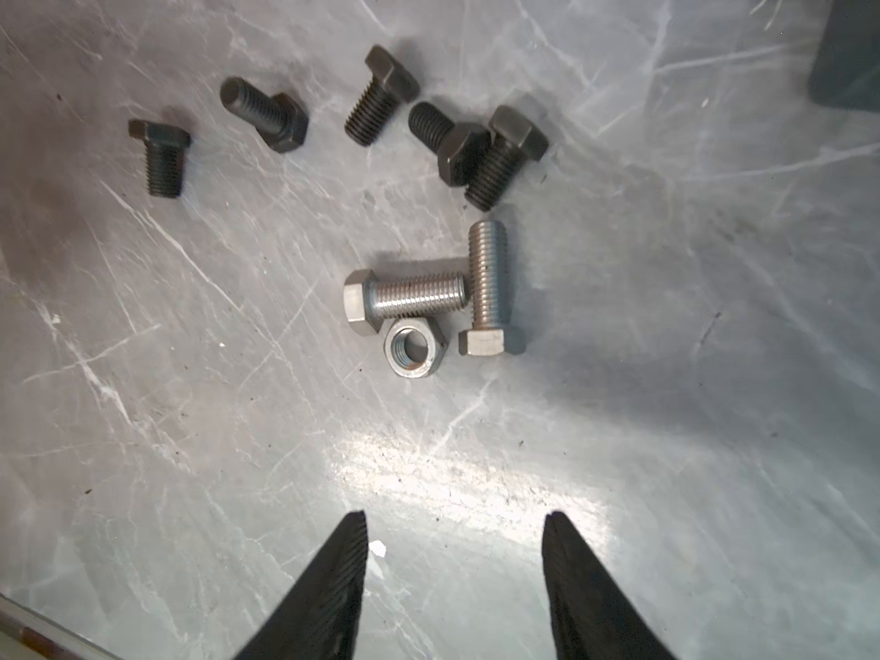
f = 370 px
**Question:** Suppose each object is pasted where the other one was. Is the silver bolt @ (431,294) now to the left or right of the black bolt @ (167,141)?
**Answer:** left

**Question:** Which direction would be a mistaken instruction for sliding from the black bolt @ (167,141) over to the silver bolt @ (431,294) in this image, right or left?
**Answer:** left

